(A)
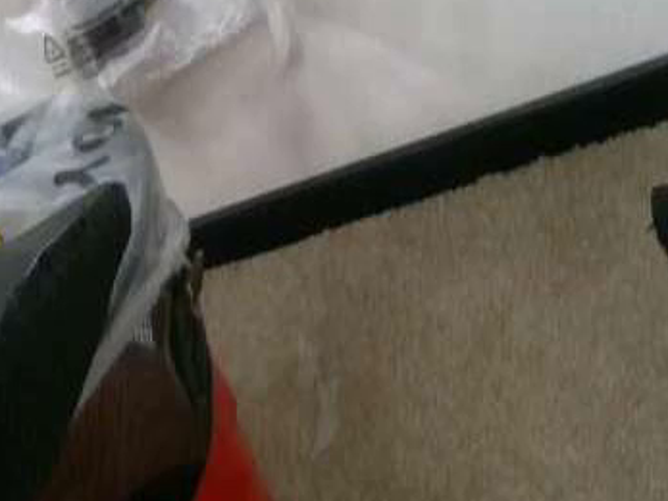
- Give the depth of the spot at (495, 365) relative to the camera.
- Around 49.5 cm.
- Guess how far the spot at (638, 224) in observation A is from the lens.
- Around 51.6 cm.
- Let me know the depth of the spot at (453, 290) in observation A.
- Around 54.9 cm.
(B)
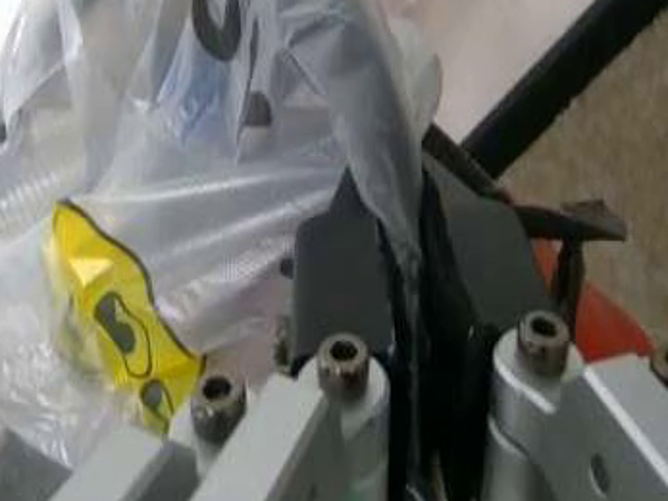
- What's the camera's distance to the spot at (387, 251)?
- Around 11.7 cm.
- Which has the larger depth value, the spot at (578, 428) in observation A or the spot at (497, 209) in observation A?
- The spot at (497, 209) in observation A.
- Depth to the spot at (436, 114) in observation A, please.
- Around 57.6 cm.
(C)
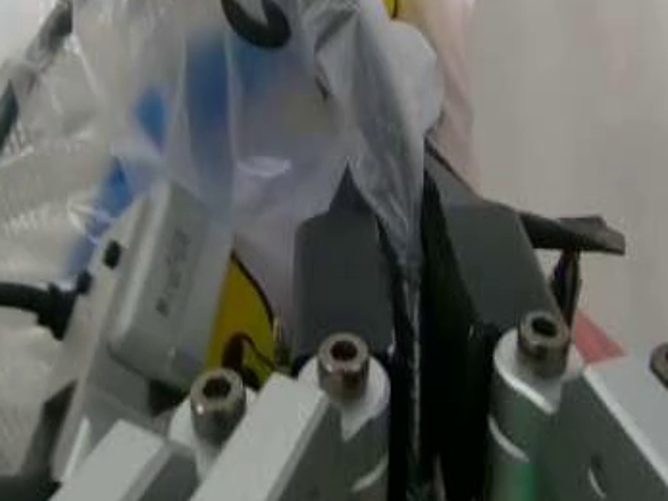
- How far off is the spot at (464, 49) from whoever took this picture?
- Around 36.3 cm.
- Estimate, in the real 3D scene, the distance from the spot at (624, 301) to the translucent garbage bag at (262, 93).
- Around 46.8 cm.
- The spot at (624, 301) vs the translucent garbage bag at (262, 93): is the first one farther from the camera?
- Yes.
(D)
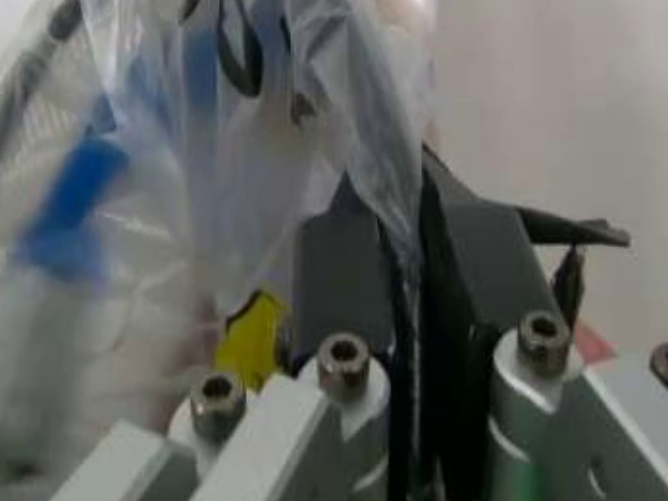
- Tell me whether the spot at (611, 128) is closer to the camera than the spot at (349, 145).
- No.
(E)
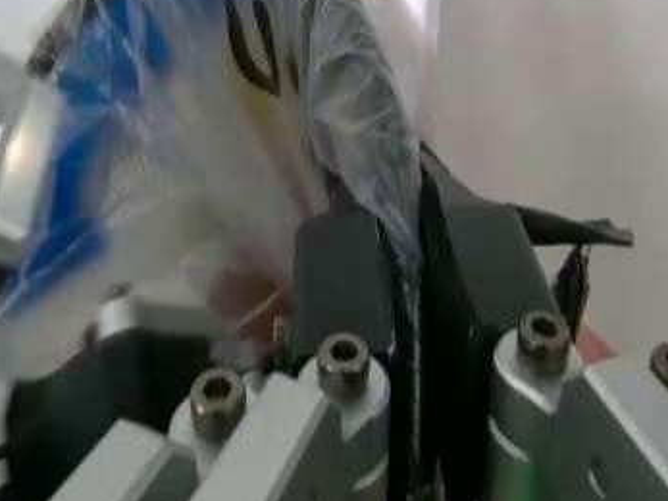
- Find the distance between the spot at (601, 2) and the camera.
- Around 43.0 cm.
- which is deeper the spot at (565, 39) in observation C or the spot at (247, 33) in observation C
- The spot at (565, 39) in observation C.
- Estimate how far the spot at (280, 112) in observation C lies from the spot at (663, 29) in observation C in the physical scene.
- Around 40.3 cm.
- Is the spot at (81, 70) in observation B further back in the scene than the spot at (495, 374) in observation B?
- Yes.
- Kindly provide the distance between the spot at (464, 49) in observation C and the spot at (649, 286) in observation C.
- Around 26.8 cm.
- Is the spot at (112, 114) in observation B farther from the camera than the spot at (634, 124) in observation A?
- No.
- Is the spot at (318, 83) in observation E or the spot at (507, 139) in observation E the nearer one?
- The spot at (318, 83) in observation E.
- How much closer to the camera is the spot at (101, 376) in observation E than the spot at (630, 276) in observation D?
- 37.4 cm.
